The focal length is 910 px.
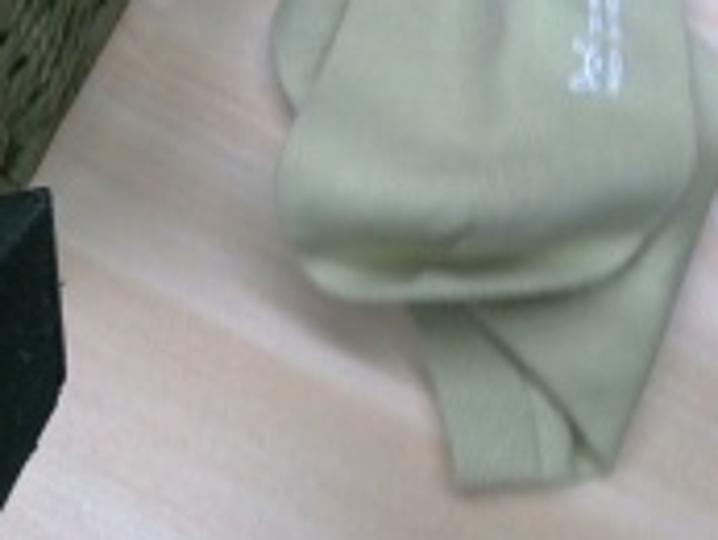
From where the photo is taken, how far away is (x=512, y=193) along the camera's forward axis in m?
0.188

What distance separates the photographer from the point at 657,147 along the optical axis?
194mm

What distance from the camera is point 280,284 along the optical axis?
0.668 ft

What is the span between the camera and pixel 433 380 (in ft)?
0.650

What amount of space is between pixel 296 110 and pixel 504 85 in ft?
0.156

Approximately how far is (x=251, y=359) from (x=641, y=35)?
114mm

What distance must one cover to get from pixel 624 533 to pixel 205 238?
109 millimetres

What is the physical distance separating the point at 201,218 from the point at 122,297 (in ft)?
0.083

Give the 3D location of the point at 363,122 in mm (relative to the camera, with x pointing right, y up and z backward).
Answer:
(1, 33, -197)

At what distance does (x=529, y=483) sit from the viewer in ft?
0.640

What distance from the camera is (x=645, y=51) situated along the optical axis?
0.202 meters

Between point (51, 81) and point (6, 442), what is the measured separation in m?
0.134

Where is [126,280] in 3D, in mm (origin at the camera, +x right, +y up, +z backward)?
(-53, -2, -205)

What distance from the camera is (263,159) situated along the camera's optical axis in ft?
0.681

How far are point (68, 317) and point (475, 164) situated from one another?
9.8 cm

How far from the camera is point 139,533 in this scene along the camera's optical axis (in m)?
0.198

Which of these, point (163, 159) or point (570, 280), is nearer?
point (570, 280)

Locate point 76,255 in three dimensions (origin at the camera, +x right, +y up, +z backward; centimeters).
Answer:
(-6.5, 0.4, -20.7)

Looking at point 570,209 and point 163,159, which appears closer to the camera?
point 570,209

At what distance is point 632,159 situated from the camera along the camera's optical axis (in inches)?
7.57
